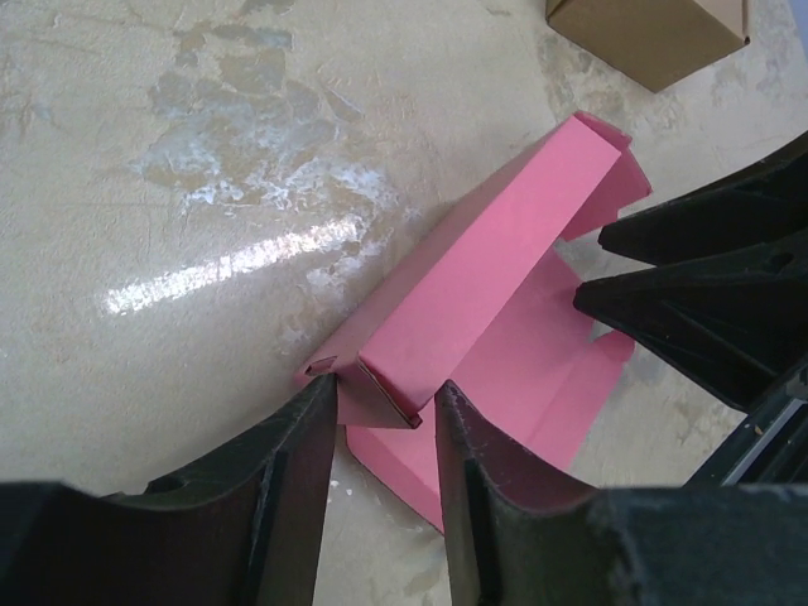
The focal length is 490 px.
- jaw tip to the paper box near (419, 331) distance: 0.023 meters
